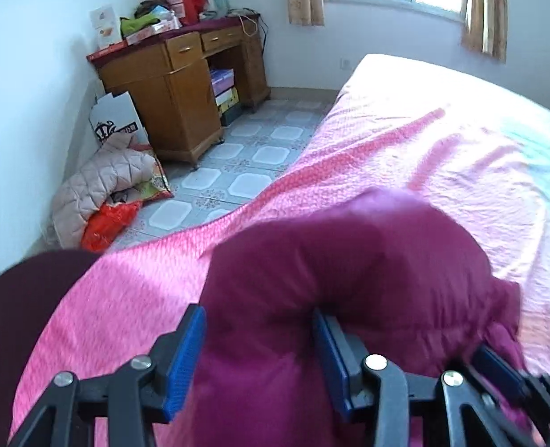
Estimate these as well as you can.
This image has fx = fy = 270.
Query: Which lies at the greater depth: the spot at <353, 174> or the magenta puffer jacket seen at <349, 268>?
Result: spot at <353, 174>
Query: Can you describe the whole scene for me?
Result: A shiny purple padded garment is in front of two black grippers, over a bed with a pink and white cover. Behind the bed, a wooden desk with items on top stands against a pale wall, and bags and a quilted item are piled on the floor nearby. A window with patterned curtains is at the top right.
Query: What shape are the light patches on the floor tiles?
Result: Roughly square with cut-off corners
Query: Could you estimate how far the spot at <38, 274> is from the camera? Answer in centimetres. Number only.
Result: 23.3
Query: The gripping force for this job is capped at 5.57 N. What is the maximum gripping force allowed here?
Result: The gripping force is capped at 5.57 N.
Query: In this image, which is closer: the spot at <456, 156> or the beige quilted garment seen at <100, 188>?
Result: spot at <456, 156>
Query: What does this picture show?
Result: Robot grippers are positioned over a purple puffy garment on a pink-covered bed in a room with a wooden desk.
